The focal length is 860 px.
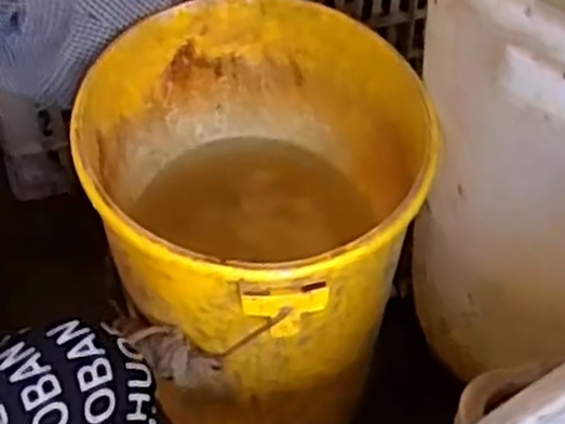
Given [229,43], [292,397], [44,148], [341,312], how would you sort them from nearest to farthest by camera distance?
[341,312] < [292,397] < [229,43] < [44,148]

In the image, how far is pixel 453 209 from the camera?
0.744 meters

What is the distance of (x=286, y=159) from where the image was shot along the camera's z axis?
2.985 ft

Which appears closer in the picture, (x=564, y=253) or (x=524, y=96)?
(x=524, y=96)

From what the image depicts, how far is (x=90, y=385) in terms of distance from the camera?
49.3 centimetres

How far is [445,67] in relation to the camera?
0.670 m

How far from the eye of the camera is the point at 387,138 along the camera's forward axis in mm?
790

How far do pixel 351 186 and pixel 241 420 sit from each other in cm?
26.2

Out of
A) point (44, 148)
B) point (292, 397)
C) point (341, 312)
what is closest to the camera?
point (341, 312)

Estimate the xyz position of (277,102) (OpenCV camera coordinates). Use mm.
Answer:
(-6, -111, 870)

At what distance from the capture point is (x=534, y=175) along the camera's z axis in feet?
2.051

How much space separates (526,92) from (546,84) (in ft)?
0.042

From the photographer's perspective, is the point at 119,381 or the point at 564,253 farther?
the point at 564,253

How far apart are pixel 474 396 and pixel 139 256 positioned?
257 mm

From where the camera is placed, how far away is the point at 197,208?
35.25 inches

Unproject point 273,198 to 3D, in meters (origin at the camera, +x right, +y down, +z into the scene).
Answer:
(-0.009, -0.015, 0.924)

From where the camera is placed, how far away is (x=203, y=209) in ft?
2.960

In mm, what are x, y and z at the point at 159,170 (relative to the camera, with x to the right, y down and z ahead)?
(-128, -43, 888)

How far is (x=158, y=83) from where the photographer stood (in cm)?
83.7

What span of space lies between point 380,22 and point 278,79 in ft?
0.858

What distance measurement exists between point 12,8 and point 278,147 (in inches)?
11.86

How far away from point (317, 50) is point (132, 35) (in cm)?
17.3

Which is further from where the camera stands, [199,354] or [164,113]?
[164,113]
